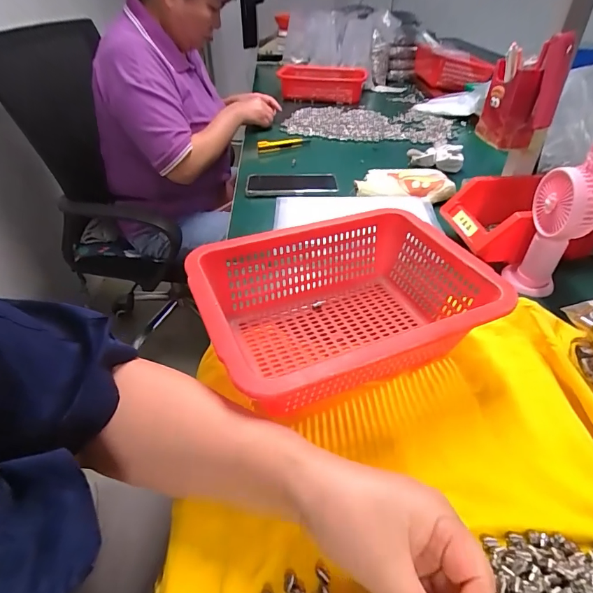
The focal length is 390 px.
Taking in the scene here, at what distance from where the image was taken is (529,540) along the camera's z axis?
0.272 meters

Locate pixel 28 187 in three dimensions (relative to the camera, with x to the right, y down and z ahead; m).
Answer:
(-0.714, -0.289, 1.051)

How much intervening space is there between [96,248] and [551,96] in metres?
1.074

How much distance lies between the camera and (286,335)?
420 mm

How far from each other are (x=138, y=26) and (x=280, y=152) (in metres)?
0.396

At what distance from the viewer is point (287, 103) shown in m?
1.235

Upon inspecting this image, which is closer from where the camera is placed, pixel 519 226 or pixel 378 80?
pixel 519 226

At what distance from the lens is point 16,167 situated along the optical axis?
1.035 metres

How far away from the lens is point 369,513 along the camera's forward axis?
0.211 meters

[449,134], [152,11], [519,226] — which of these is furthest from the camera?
[449,134]

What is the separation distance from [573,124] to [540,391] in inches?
20.78

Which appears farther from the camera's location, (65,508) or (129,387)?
(129,387)

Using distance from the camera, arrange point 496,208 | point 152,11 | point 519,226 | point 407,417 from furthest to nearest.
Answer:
1. point 152,11
2. point 496,208
3. point 519,226
4. point 407,417

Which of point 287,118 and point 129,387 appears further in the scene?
point 287,118

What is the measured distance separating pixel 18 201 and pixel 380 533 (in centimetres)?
123.3

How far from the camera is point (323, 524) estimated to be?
0.703 ft

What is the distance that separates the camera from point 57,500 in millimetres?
221

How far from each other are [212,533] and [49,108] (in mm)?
1191

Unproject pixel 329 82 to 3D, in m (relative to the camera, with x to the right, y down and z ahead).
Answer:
(0.104, -0.672, 1.238)

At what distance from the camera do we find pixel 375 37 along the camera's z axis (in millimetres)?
1419

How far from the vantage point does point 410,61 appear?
4.900ft

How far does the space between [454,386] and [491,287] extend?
9.9 centimetres

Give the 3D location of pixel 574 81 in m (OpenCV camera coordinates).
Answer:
(0.429, -0.332, 0.609)
